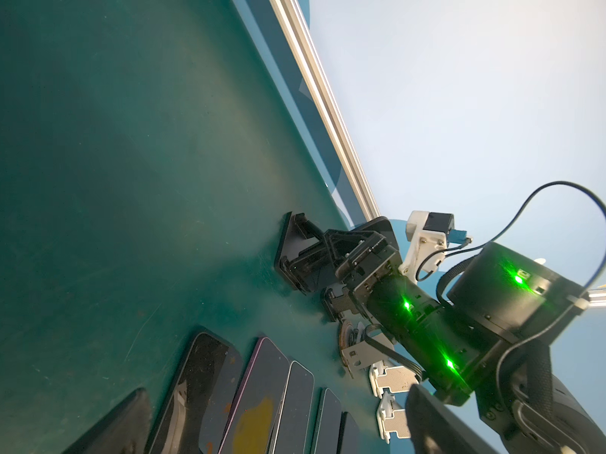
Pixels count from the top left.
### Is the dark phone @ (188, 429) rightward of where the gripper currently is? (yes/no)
No

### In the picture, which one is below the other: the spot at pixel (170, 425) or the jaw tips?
In the picture, the spot at pixel (170, 425) is below the jaw tips.

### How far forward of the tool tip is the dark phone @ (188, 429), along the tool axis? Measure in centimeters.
The dark phone @ (188, 429) is 6.6 centimeters ahead.

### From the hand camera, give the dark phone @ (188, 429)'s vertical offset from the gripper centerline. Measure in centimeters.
Target offset 14.8 centimeters down.

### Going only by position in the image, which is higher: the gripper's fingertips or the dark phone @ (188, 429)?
The gripper's fingertips are higher in the image.

